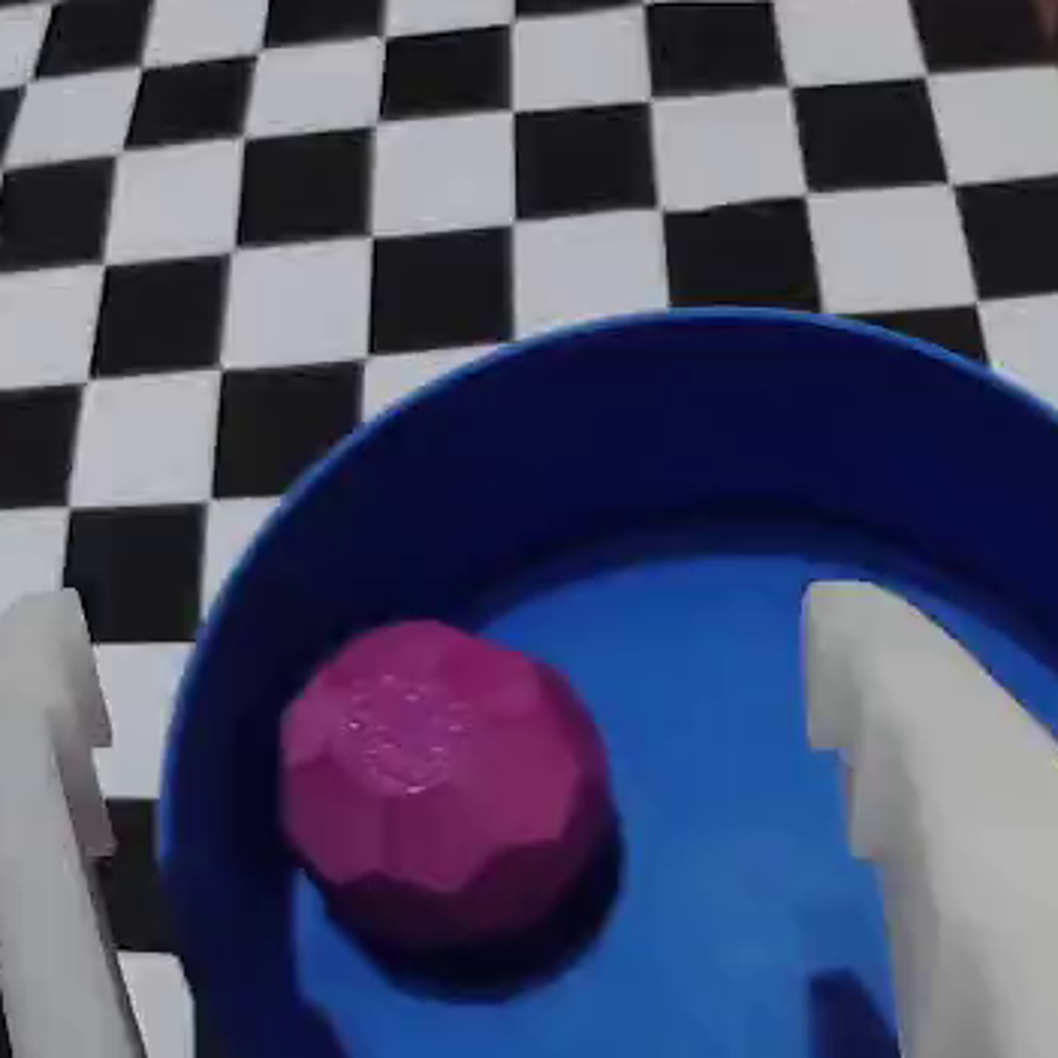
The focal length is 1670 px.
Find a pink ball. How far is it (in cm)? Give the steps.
Position in the image: (447, 773)
Edge pixels: (282, 804), (606, 768)
Span in the image = sqrt((606 - 282)^2 + (804 - 768)^2) = 326 px
Physical span: about 3.3 cm
Distance = focal length * physical span / span in the image = 1670 * 3.3 / 326 = 16.9 cm
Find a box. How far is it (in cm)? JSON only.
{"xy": [577, 429], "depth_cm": 17.8}
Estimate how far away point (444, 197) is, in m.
0.230
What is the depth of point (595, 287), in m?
0.220
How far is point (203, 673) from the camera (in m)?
0.149
